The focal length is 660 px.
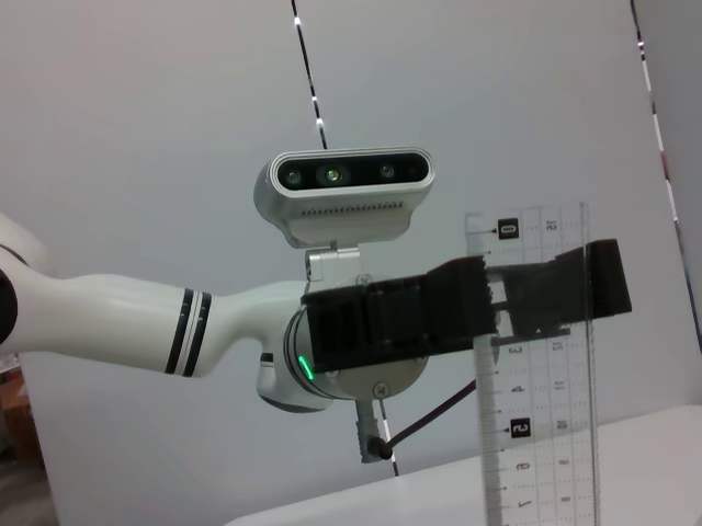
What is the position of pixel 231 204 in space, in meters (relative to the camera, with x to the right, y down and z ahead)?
(-0.152, -0.072, 0.801)

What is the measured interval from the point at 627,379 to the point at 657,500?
0.814ft

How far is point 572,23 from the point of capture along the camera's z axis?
0.82m

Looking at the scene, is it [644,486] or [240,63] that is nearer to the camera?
[644,486]

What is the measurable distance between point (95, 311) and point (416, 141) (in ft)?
1.62

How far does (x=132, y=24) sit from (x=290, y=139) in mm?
227

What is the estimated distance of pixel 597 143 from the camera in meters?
0.82

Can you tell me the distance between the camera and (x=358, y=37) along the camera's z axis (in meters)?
0.81

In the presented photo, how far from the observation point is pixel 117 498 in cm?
79.6

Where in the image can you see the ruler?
(538, 439)

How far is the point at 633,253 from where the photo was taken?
2.727 feet

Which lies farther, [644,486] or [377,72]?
[377,72]

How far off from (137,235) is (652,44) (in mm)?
655

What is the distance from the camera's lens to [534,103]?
82.0 cm

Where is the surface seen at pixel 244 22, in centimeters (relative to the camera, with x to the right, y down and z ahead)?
(-13.7, -29.0, 80.0)

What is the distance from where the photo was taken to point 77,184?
785 millimetres

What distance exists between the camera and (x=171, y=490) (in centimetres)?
80.1

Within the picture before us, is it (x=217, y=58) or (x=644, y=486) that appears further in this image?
(x=217, y=58)
